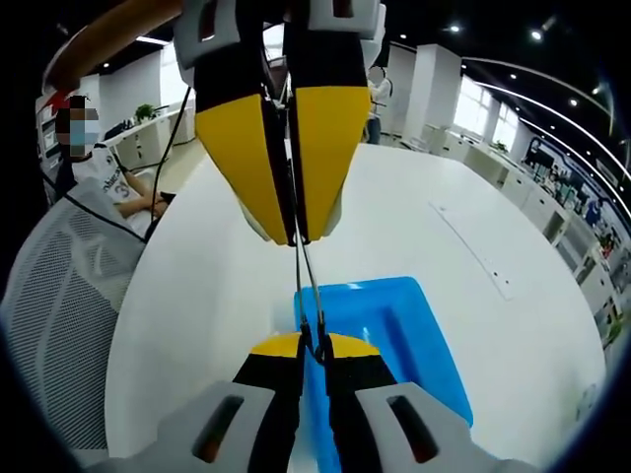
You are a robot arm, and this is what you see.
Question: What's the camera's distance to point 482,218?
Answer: 43cm

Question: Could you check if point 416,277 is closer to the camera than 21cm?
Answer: no

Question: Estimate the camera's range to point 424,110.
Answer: 300cm

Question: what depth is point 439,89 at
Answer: 276cm

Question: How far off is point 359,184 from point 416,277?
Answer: 27cm

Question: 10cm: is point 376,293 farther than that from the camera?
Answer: yes

